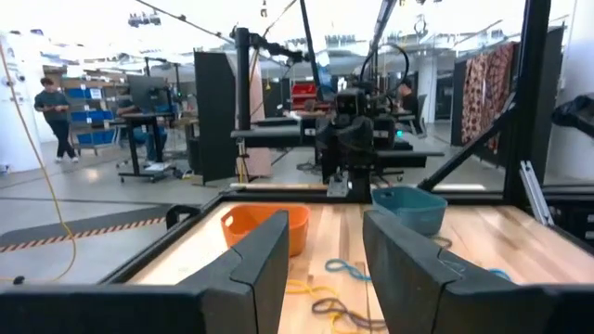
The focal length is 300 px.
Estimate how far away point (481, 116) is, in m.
4.488
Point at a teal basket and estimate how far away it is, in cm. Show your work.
Pixel: (405, 202)
Opposite edges: (372, 193), (442, 219)
Span in the image = √((442 - 372)² + (219 - 193)²) = 75 px
True span ≈ 16.3 cm
Depth = focal length · true span / span in the image = 300 · 16.3 / 75 = 65.2 cm
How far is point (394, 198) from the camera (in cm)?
69.7
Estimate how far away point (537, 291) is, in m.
0.037
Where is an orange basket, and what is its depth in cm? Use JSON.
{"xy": [246, 216], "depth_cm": 60.3}
